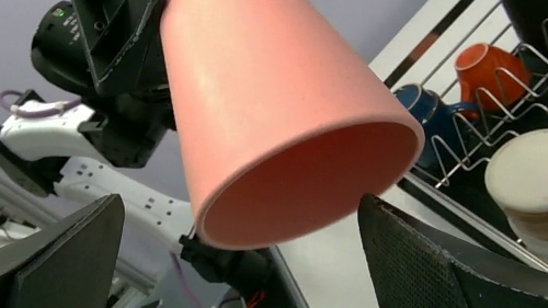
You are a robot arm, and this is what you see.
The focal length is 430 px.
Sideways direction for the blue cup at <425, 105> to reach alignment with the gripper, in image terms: left.
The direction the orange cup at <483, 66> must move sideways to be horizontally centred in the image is left.
